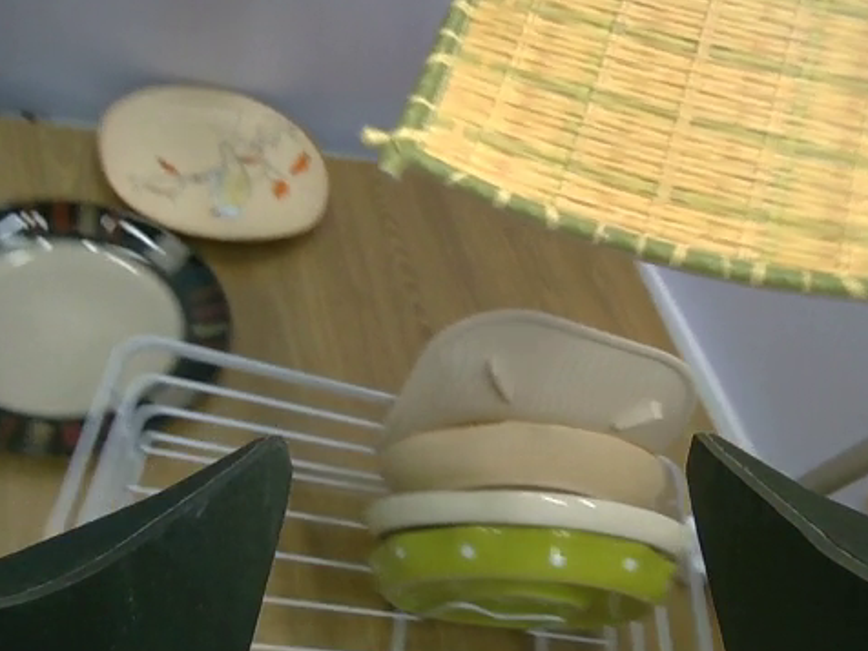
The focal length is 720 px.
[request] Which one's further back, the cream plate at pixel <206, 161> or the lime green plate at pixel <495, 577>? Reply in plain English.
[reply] Of the pair the cream plate at pixel <206, 161> and the lime green plate at pixel <495, 577>, the one farther out is the cream plate.
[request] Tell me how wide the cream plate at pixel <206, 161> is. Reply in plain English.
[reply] The width of the cream plate at pixel <206, 161> is 19.6 cm.
